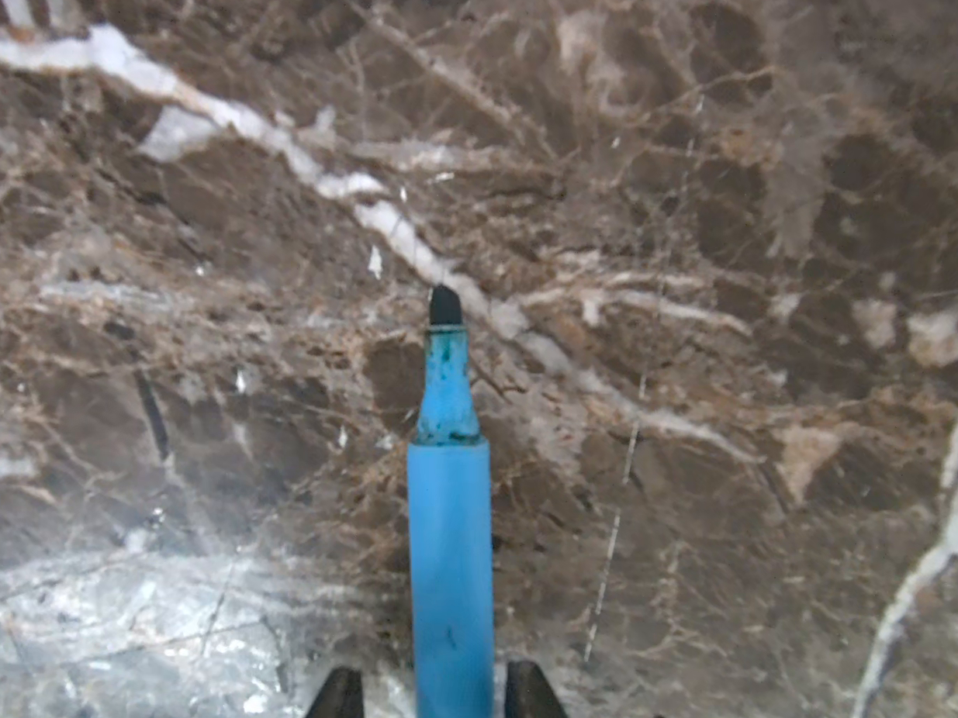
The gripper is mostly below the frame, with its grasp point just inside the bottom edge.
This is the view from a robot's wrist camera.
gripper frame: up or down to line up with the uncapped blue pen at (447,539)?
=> up
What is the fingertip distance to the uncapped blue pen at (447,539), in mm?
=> 28 millimeters
